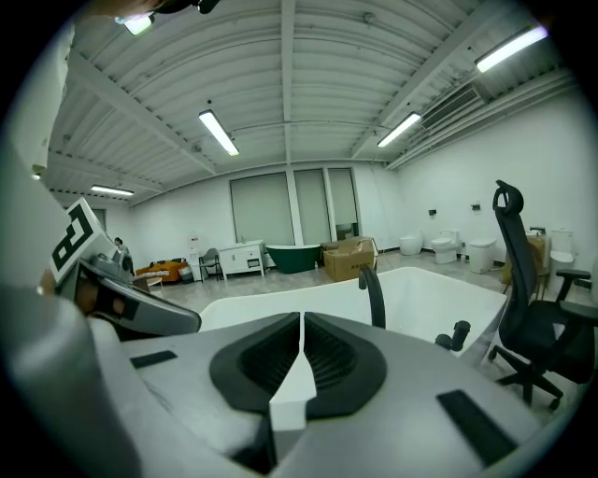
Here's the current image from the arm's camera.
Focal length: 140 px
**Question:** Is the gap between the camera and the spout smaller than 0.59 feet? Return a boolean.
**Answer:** false

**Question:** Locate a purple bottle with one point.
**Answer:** not in view

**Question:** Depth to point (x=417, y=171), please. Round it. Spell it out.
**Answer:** nine feet

